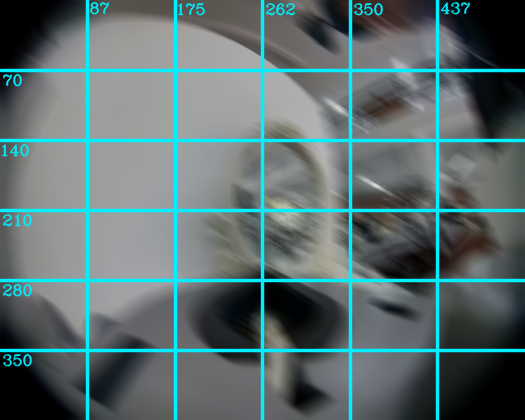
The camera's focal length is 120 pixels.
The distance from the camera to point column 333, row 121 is 276.2 centimeters.
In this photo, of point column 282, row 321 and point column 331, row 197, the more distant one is point column 331, row 197.
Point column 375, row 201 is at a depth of 487.1 centimeters.
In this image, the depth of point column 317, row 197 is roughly 64.5 centimeters.
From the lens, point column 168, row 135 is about 31.5 centimeters away.
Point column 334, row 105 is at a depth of 369.9 centimeters.
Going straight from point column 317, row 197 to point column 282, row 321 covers 65.2 centimeters.
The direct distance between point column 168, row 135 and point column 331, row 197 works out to 81.8 centimeters.
